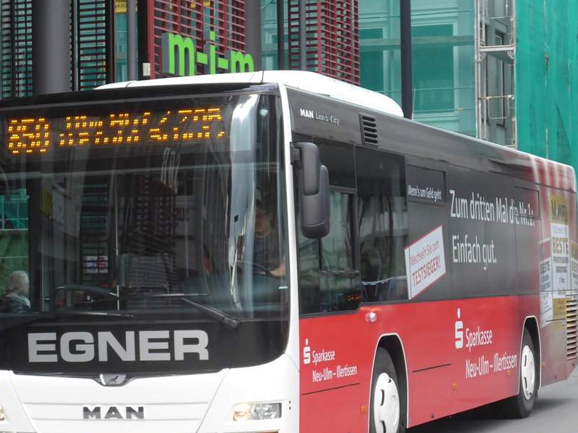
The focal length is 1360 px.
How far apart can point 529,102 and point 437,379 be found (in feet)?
76.1

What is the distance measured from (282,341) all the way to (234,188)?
108cm

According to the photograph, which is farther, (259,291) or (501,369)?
(501,369)

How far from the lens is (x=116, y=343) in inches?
365

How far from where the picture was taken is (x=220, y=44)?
18.4m

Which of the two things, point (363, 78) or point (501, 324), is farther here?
point (363, 78)

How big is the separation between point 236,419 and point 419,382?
10.7 feet

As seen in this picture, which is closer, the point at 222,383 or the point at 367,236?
the point at 222,383

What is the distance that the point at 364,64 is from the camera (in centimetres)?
3460

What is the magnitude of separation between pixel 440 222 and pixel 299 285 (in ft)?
12.3

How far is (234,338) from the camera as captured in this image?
9.12 metres

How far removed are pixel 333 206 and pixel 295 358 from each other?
5.01 feet

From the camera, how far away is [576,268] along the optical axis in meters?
19.0

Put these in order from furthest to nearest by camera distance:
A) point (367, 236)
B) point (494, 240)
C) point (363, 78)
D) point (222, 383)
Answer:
point (363, 78), point (494, 240), point (367, 236), point (222, 383)

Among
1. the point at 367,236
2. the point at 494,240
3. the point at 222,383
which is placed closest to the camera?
the point at 222,383

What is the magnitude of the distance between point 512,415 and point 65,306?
25.7 feet

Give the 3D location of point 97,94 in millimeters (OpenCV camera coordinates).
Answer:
(-1365, -871, 9648)

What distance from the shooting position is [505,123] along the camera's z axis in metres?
36.1

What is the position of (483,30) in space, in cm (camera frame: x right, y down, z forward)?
(508, -488, 3598)

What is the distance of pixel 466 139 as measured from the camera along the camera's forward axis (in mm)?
14245

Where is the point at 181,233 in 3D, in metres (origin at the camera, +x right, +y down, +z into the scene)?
(-0.73, 0.11, 9.16)

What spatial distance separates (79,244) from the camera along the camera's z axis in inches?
368

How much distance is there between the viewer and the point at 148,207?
30.4 ft
